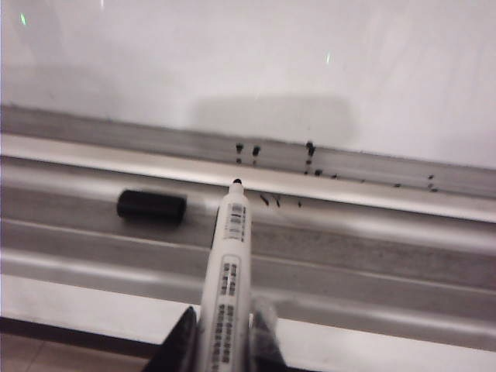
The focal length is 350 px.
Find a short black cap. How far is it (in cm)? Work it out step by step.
Pixel: (151, 206)
Edge pixels: (116, 204), (185, 212)
Size in pixels = √((185 - 116)² + (212 - 204)²) = 69 px
True size ≈ 3.6 cm
Distance from the camera = focal length × true size / size in pixels = 350 × 3.6 / 69 = 18.3 cm
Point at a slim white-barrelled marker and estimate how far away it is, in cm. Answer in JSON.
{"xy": [226, 291], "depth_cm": 10.4}
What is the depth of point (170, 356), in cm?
8.1
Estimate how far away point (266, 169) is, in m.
0.188
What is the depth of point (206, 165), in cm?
19.0
